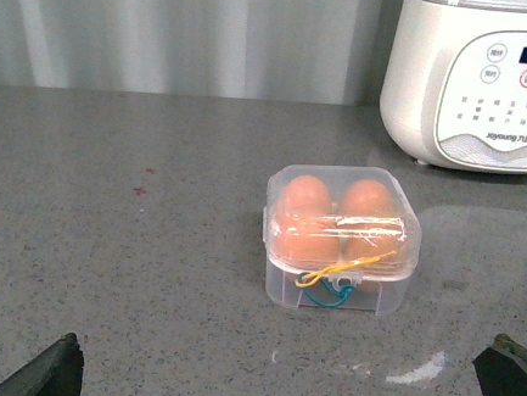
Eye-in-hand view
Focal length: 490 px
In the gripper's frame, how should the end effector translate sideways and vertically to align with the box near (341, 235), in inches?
Right by 2.2 inches / down by 2.9 inches
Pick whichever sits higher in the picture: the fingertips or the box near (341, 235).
The box near (341, 235)
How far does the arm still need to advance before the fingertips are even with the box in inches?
Approx. 7.5 inches
